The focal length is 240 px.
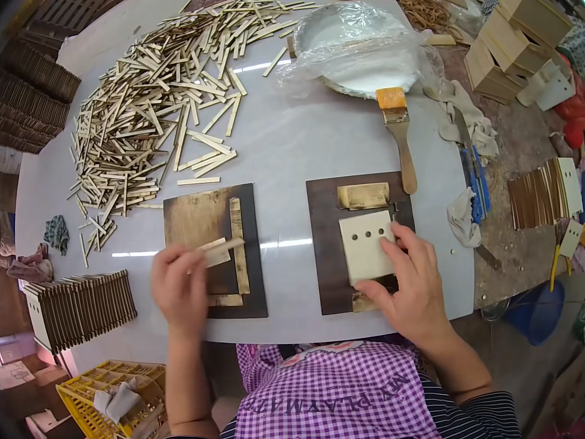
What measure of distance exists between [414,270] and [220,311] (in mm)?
273

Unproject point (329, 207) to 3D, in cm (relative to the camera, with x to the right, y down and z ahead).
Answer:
(5.0, -1.6, 32.2)

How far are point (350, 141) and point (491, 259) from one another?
0.319m

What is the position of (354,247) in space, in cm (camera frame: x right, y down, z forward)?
(8.3, 3.7, 30.8)

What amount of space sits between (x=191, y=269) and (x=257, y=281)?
4.09 inches

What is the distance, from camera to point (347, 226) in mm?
313

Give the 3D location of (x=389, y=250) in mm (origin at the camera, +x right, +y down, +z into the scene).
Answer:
(119, 39, 274)

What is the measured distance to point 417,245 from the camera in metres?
0.256

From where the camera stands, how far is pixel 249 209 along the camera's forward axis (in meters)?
0.339

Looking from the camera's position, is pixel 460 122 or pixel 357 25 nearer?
pixel 357 25

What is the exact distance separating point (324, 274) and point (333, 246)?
0.131 ft

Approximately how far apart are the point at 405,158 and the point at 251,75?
293 millimetres

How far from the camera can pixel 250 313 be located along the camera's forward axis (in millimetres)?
325

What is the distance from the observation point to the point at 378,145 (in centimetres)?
32.6

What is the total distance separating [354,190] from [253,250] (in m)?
0.162

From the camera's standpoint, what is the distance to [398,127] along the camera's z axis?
0.282 m

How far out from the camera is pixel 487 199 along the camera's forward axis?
0.294m

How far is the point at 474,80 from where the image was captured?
1.025ft

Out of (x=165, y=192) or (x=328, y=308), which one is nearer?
(x=328, y=308)

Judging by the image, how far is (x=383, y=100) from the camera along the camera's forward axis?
273mm

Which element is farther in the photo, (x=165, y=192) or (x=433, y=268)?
(x=165, y=192)
